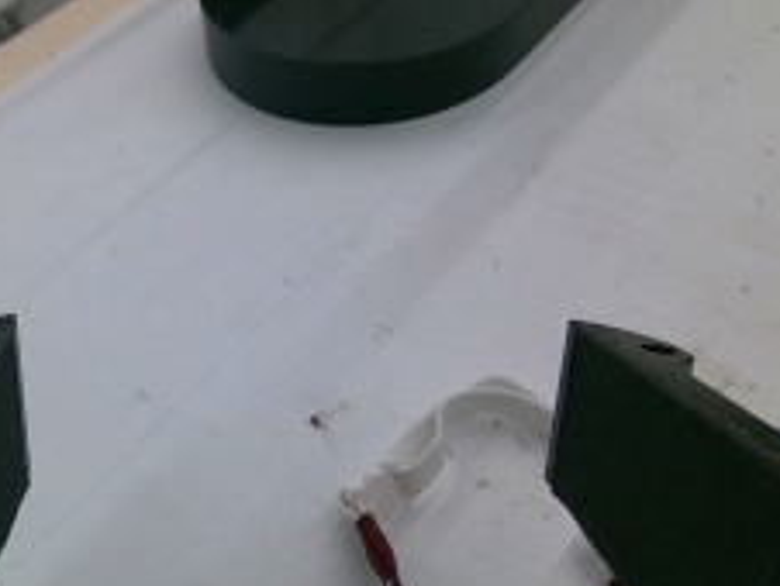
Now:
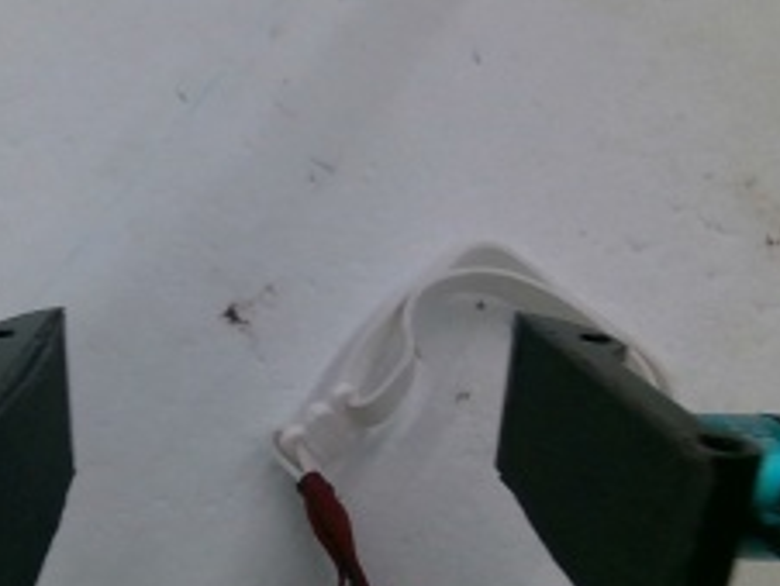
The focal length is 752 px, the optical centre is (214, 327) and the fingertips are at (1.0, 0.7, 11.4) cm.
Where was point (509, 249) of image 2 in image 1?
[515, 381]
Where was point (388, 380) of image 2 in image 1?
[425, 453]
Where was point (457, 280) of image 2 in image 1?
[480, 397]
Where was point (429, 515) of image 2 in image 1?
[456, 563]
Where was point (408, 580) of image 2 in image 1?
out of view
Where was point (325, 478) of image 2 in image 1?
[376, 518]
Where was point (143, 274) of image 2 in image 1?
[253, 392]
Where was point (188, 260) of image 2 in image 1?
[285, 384]
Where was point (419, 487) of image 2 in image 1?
[449, 544]
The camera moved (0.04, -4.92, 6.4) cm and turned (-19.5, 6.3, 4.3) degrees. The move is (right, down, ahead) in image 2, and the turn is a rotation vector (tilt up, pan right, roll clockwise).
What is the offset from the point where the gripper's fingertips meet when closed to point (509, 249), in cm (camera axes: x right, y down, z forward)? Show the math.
Same point in image 1: (515, 381)
Lens distortion: small
Corrected for the turn = (515, 381) rotated by (19.5, -6.3, -4.3) degrees = (425, 103)
Disparity in y = 103 - 249 = -146 px
Pixels from centre = 103 - 327 = -224 px
Depth = (focal length * move down - pixels from centre * move ahead) / disparity = (752 * (-4.92) - (-224) * 6.4) / (-146) = (-3699.84 - (-1433.6)) / (-146) = -2266.24 / (-146) = 15.5 cm
Right of the camera = (x - centre x) * depth / focal length = (509 - 214) * 15.5 / 752 = 6.1 cm
Down from the camera = (y - centre y) * depth / focal length = (249 - 327) * 15.5 / 752 = -1.6 cm
Offset = (right, down, depth) - fingertips = (6.1, -1.6, 15.5) - (1.0, 0.7, 11.4) = (5.1, -2.3, 4.1) cm
Would the fingertips close on that exact spot? no
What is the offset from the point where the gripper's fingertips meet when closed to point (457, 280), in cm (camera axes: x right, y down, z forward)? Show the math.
Same point in image 1: (480, 397)
Lens distortion: small
Corrected for the turn = (480, 397) rotated by (19.5, -6.3, -4.3) degrees = (391, 121)
Disparity in y = 121 - 280 = -159 px
Pixels from centre = 121 - 327 = -206 px
Depth = (focal length * move down - pixels from centre * move ahead) / disparity = (752 * (-4.92) - (-206) * 6.4) / (-159) = (-3699.84 - (-1318.4)) / (-159) = -2381.44 / (-159) = 15.0 cm
Right of the camera = (x - centre x) * depth / focal length = (457 - 214) * 15.0 / 752 = 4.8 cm
Down from the camera = (y - centre y) * depth / focal length = (280 - 327) * 15.0 / 752 = -0.9 cm
Offset = (right, down, depth) - fingertips = (4.8, -0.9, 15.0) - (1.0, 0.7, 11.4) = (3.8, -1.6, 3.6) cm
Would the fingertips close on that exact spot? no
